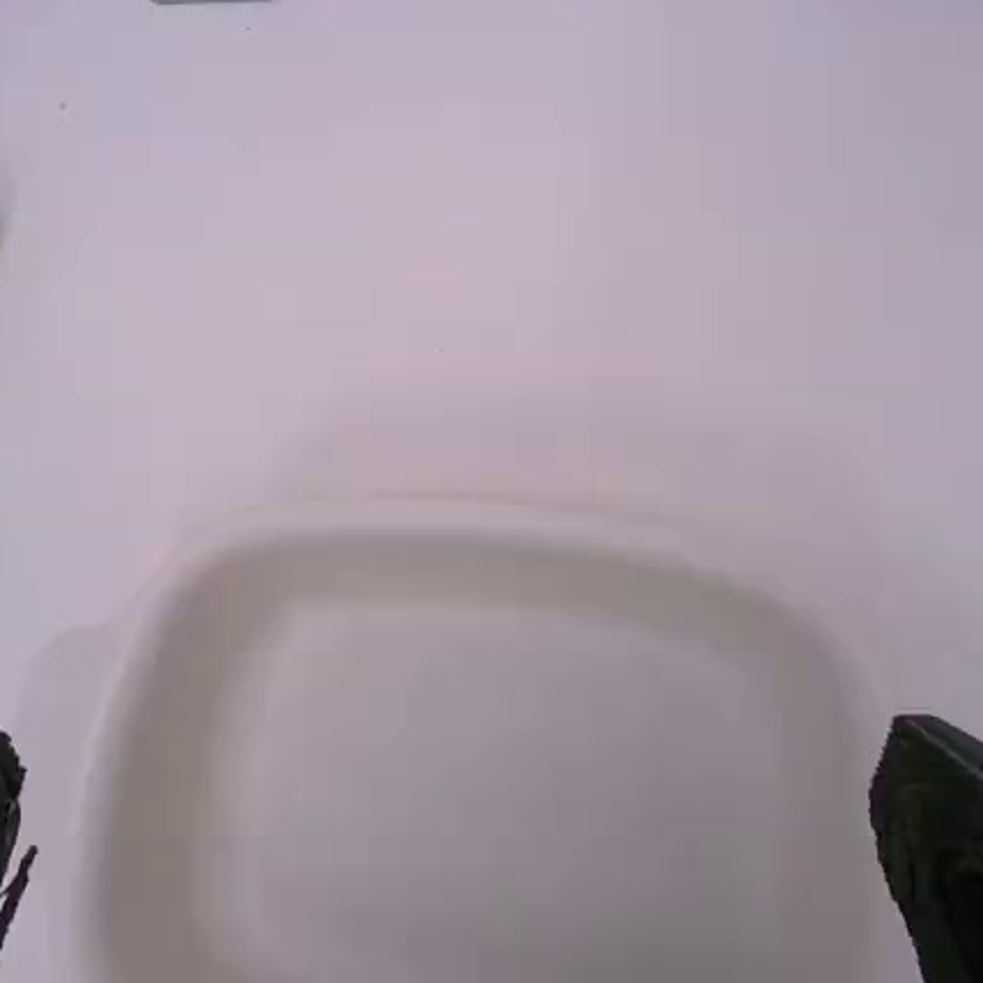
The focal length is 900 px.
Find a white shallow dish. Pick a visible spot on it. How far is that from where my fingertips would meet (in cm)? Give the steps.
Where the fingertips would meet: pixel (452, 772), depth ~ 9.5 cm
White shallow dish: pixel (630, 805), depth ~ 23.4 cm
Ahead = object depth - fingertip depth = 23.4 - 9.5 = 13.9 cm
Right of the fingertips ~ 4.7 cm
Down from the fingertips ~ 6.0 cm
Straight-line distance = sqrt(ahead**2 + right**2 + down**2) = sqrt(13.9**2 + 4.7**2 + 6.0**2) = 15.9 cm
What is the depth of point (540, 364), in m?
0.291
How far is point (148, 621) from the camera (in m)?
0.235
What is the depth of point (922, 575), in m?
0.247
